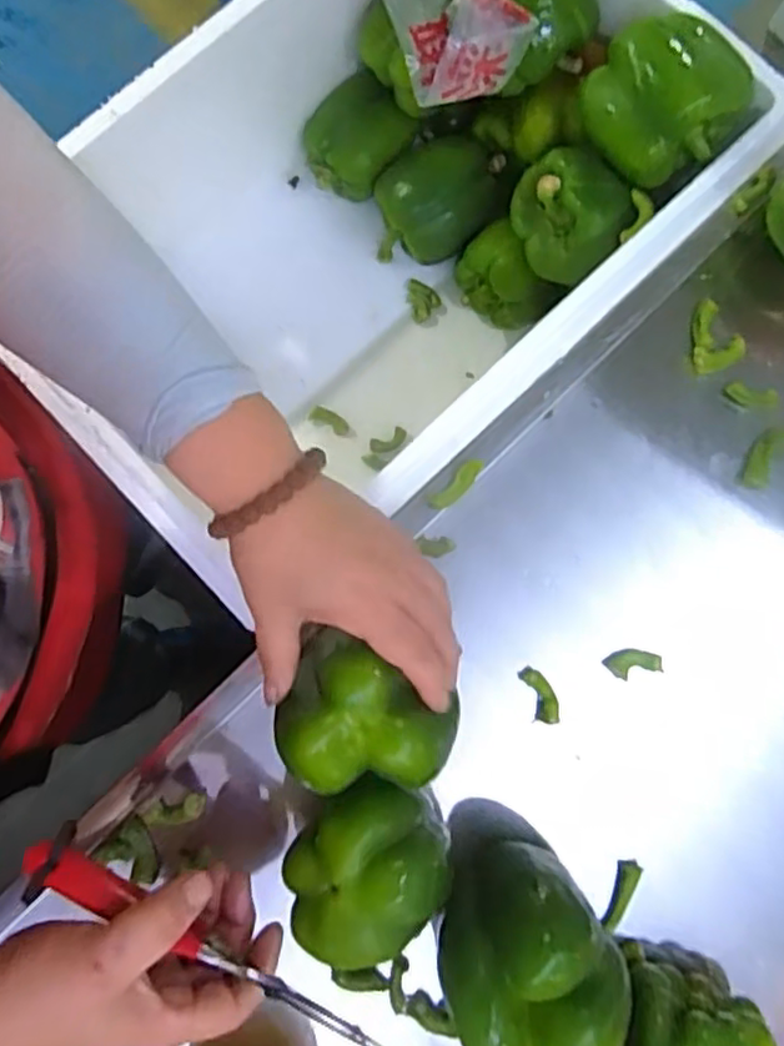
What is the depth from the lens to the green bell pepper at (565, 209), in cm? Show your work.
Edges: (526, 263), (620, 177)
Real size parallel to the image plane ≈ 9.9 cm
Size in pixels = √((620 − 526)² + (263 − 177)²) = 127 px
Focal length ≈ 740 px
Distance from the camera = focal length × real size / size in pixels = 740 × 9.9 / 127 = 57.7 cm
